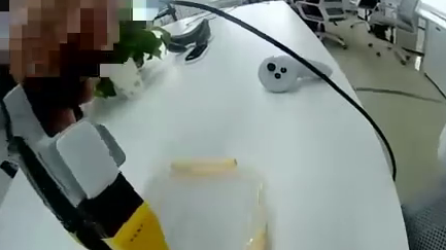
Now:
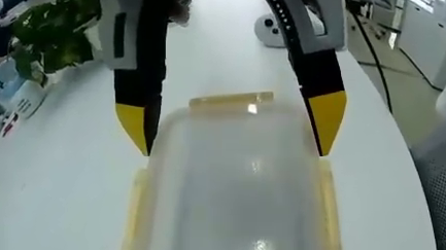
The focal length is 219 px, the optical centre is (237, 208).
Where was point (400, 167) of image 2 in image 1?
[385, 223]
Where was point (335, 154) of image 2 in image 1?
[313, 213]
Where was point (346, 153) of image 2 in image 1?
[325, 211]
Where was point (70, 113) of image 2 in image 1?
hidden
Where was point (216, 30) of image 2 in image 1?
[226, 71]
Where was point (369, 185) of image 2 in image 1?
[344, 245]
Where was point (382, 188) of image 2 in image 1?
[359, 248]
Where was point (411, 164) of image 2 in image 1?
[400, 219]
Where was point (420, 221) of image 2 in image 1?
out of view
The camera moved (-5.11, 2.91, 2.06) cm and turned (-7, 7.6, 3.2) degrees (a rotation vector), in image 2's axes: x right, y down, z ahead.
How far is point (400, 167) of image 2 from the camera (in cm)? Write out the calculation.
Match in image 1: (385, 223)
Lens distortion: too large to triangulate
Depth by eye ≈ 18.8 cm
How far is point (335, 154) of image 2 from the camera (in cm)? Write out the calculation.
Match in image 1: (313, 213)
Lens distortion: too large to triangulate
Depth by eye ≈ 20.1 cm
